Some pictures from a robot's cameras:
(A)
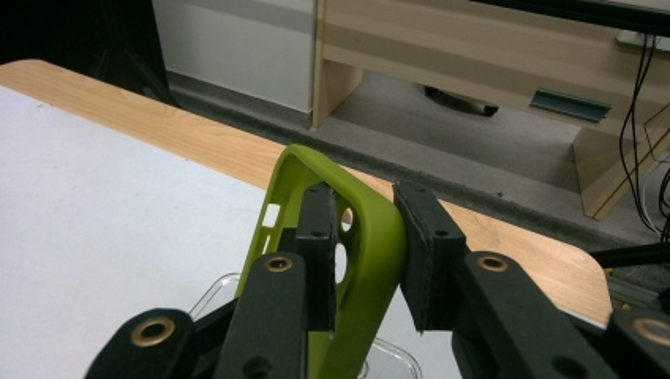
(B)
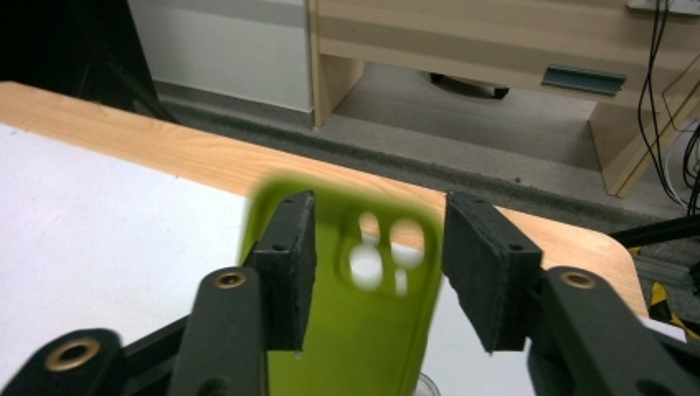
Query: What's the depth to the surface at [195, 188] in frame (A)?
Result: I'd say 0.31 meters.
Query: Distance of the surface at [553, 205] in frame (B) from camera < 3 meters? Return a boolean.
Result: True
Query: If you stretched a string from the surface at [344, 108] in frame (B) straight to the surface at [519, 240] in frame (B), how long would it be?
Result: Roughly 1.68 meters.
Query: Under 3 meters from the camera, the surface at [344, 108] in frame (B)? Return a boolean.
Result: True
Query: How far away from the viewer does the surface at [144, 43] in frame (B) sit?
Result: Estimated at 1.55 meters.
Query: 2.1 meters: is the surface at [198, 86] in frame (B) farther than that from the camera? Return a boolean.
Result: False
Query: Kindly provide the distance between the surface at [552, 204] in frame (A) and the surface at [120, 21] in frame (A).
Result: My estimate is 1.79 meters.
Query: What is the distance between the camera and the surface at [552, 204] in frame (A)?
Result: That's 1.34 meters.
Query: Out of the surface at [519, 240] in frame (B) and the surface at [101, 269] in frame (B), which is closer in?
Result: The surface at [519, 240] in frame (B), it seems.
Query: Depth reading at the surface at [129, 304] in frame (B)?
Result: It's roughly 0.23 meters from the lens.
